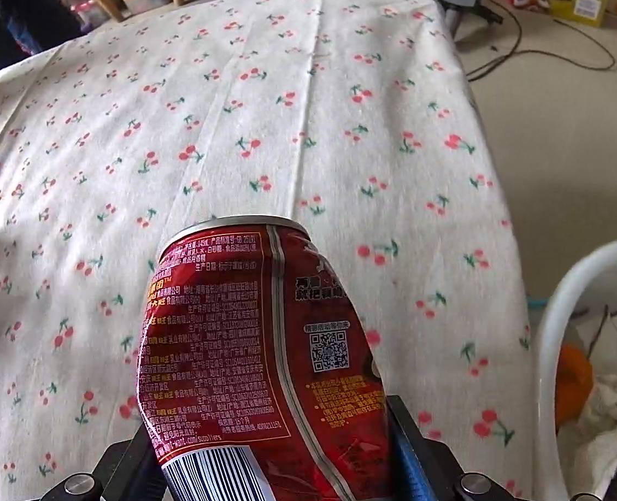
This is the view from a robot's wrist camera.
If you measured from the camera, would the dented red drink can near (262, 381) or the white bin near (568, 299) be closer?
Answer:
The dented red drink can
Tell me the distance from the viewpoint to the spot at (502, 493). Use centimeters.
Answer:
Approximately 6.1 cm
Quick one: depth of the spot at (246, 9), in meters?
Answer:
Approximately 0.274 m
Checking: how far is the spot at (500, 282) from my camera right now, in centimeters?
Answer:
Approximately 15.0 cm
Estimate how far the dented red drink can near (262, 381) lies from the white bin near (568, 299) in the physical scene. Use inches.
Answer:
Approximately 5.5 in
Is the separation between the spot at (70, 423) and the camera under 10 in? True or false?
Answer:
True
